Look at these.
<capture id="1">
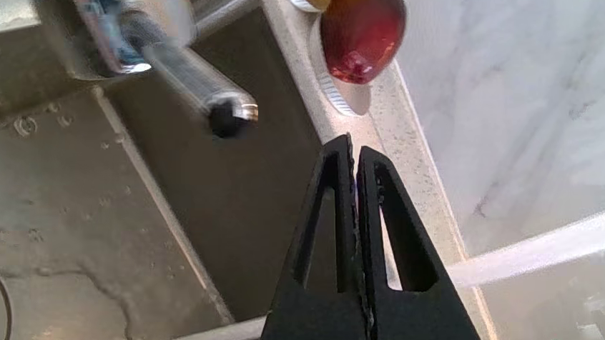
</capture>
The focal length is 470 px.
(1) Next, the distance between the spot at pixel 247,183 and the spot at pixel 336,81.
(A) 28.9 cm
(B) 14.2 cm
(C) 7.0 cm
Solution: B
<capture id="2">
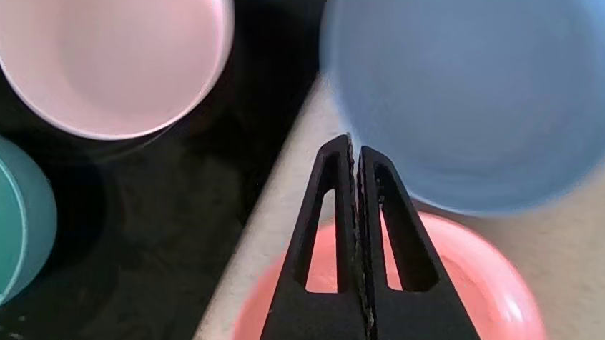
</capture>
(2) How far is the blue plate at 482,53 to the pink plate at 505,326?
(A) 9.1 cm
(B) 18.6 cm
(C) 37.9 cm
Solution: B
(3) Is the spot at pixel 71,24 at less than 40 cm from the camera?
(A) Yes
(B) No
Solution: A
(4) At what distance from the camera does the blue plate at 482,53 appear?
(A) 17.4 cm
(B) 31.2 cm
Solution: B
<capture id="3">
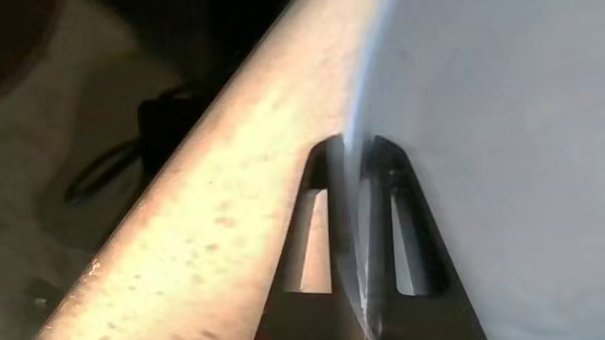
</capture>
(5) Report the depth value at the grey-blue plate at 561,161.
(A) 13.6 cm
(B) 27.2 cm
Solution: A
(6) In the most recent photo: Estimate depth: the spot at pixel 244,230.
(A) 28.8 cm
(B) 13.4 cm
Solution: B
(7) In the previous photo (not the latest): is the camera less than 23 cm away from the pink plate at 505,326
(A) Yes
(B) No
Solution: B
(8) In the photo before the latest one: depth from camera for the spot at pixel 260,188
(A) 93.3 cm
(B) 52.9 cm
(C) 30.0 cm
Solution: C
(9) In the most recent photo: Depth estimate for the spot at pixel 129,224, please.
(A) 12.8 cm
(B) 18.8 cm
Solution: A
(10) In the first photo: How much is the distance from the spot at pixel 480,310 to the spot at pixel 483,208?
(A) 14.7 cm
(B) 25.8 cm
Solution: A
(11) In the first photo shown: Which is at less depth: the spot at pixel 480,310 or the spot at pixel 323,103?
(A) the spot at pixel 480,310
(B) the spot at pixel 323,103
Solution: B
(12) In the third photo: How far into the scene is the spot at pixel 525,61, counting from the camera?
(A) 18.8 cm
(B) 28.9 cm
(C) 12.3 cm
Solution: C
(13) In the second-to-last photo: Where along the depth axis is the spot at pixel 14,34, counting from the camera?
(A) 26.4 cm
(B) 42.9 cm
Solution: A
